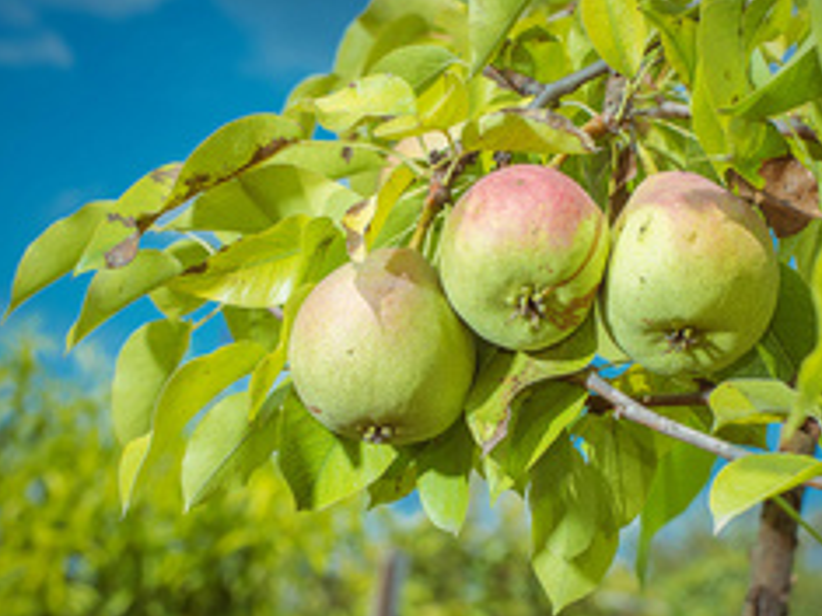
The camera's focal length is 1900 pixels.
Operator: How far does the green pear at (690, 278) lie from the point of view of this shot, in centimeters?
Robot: 66.7 centimeters
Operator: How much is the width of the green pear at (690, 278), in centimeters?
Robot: 6.1 centimeters
